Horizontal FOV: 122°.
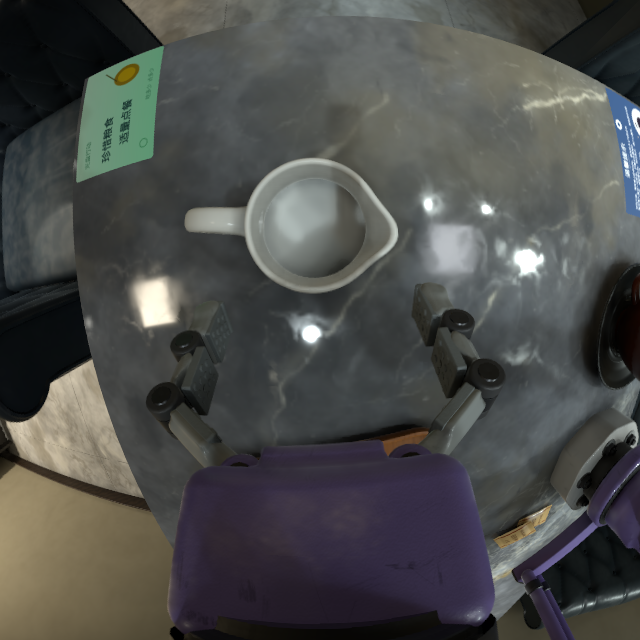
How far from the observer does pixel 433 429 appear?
0.251ft

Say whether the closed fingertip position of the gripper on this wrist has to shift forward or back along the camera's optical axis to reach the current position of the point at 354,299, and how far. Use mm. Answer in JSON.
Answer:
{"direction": "forward", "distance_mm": 107}

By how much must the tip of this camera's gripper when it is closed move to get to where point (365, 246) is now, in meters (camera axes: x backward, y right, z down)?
(-0.017, 0.023, -0.031)

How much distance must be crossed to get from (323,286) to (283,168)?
2.24 inches

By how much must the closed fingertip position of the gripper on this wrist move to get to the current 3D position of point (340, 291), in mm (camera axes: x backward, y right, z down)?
(-106, 16, -16)

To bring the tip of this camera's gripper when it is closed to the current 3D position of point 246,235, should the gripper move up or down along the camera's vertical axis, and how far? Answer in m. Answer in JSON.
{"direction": "up", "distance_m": 0.032}

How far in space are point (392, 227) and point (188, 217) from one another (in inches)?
4.09

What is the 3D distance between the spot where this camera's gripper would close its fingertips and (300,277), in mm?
27

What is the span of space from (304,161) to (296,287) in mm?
58

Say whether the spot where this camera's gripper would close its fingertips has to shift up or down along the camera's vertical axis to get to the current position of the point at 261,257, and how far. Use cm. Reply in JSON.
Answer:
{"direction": "up", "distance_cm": 2.3}

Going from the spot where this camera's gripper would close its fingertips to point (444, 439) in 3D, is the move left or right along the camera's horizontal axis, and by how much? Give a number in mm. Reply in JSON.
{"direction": "right", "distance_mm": 34}

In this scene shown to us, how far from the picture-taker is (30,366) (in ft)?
0.88

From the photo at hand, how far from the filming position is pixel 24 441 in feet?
4.07

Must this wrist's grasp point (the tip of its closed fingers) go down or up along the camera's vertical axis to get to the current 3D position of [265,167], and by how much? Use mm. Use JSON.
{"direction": "up", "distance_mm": 114}

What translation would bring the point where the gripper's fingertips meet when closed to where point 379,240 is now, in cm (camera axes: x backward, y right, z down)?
(-0.7, 2.8, -3.2)

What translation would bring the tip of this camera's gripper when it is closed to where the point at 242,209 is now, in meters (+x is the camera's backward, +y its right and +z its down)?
(-0.007, -0.038, -0.048)

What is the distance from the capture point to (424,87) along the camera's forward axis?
0.19 metres

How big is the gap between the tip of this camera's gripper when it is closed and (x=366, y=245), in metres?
0.04

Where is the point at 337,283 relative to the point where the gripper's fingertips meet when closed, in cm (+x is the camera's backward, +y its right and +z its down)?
(-0.4, 0.8, -1.0)

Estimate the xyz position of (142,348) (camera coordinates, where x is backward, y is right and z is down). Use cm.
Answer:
(-25.1, -16.8, 2.7)
